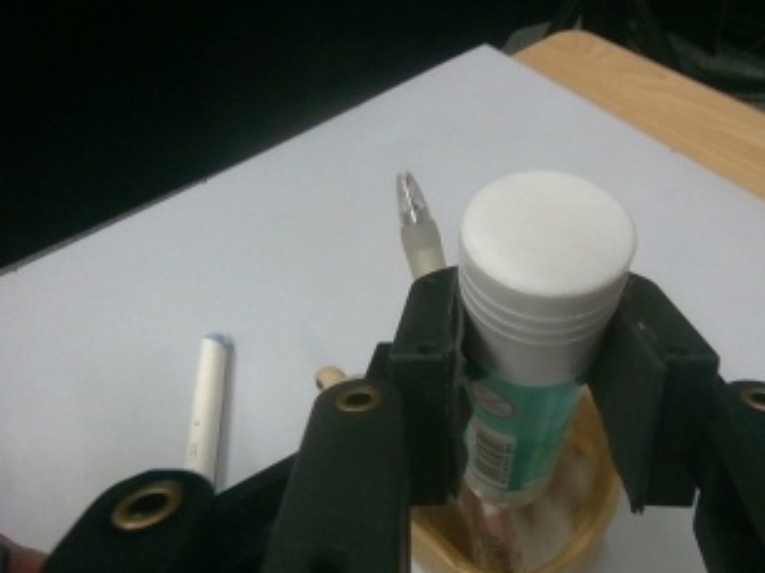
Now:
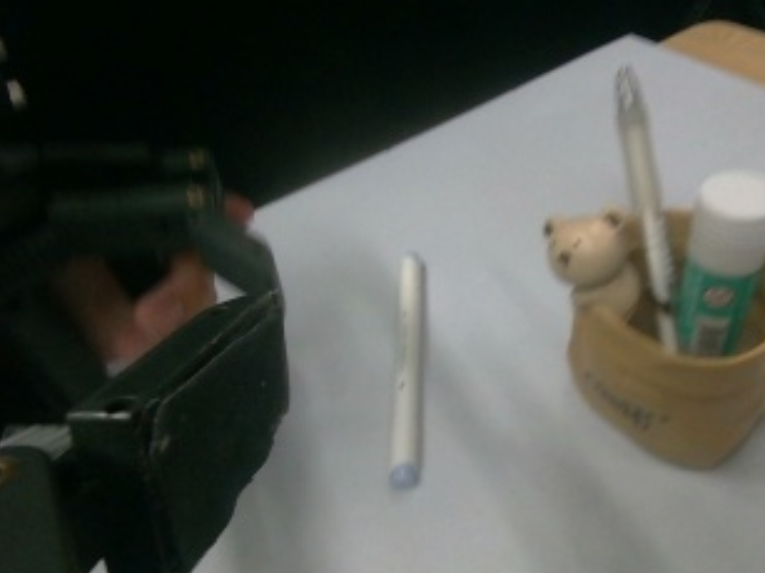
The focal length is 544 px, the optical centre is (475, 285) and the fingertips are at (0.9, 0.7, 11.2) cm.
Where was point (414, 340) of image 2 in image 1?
[208, 458]
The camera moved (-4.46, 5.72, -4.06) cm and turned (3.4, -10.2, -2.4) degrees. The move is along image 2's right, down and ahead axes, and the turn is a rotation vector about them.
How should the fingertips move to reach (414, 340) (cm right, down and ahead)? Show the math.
In image 1: (208, 458)
Lens distortion: small
Without the rotation = (208, 458) rotated by (-3.4, 10.2, 2.4) degrees = (309, 472)
Shift in y = 472 - 340 = 132 px
Pixels from centre = 472 - 285 = 187 px
Depth = (focal length * move down - pixels from centre * move ahead) / shift = (544 * 5.72 - 187 * (-4.06)) / 132 = (3111.68 - (-759.22)) / 132 = 3870.9 / 132 = 29.3 cm
Right of the camera = (x - centre x) * depth / focal length = (414 - 475) * 29.3 / 544 = -3.3 cm
Down from the camera = (y - centre y) * depth / focal length = (340 - 285) * 29.3 / 544 = 3.0 cm
From the fingertips = (right, down, depth) - fingertips = (-3.3, 3.0, 29.3) - (0.9, 0.7, 11.2) = (-4.2, 2.3, 18.1) cm
Is that point where the fingertips would close? no
